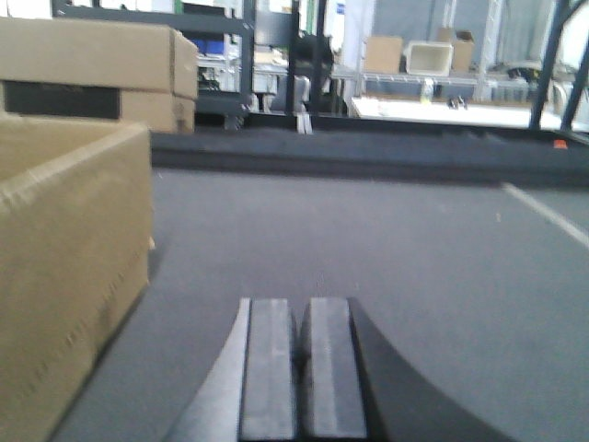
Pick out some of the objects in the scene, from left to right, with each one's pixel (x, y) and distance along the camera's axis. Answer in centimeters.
open cardboard box: [75, 204]; 34.3 cm
stacked cardboard box: [146, 73]; 96.0 cm

